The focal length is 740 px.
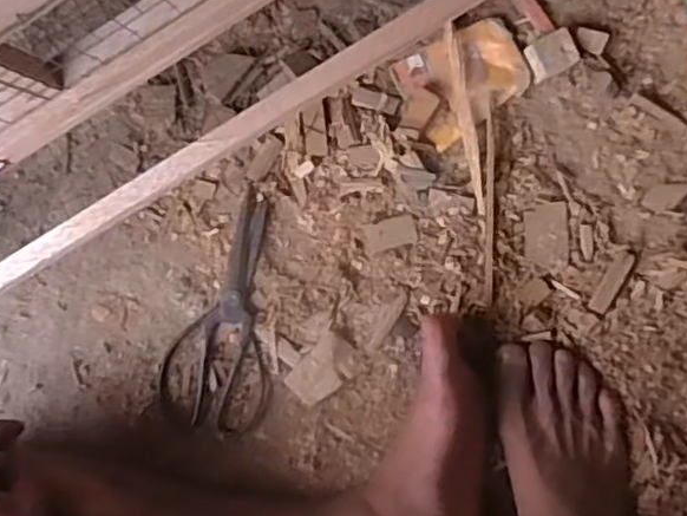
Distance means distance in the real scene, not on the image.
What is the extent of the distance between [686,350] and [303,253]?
0.308 m

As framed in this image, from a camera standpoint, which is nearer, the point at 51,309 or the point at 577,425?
the point at 577,425

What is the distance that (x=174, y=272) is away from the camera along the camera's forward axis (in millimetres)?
619

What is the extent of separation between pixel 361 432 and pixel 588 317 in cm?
20.2

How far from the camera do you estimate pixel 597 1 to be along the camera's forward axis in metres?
0.572

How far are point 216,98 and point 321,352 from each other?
8.90 inches

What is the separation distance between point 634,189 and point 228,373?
13.96 inches

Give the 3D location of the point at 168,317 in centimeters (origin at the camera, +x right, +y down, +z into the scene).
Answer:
(-14.7, 4.9, 61.8)

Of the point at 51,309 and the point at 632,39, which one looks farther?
the point at 51,309

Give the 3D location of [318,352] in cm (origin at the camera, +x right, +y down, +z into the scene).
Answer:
(-2.1, 7.7, 60.5)

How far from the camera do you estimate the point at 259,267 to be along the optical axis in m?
0.614

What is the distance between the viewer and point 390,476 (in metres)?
0.550

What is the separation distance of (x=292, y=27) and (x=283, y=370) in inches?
11.22

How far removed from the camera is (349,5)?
0.606m

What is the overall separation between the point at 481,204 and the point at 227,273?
21.5cm

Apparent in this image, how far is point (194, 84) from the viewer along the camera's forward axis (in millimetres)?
614

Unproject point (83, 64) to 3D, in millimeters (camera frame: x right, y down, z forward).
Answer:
(-170, -126, 478)

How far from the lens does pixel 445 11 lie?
1.637 ft

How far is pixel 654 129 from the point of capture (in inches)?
22.04

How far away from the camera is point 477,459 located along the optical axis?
568 millimetres

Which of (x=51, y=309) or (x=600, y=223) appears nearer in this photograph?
(x=600, y=223)
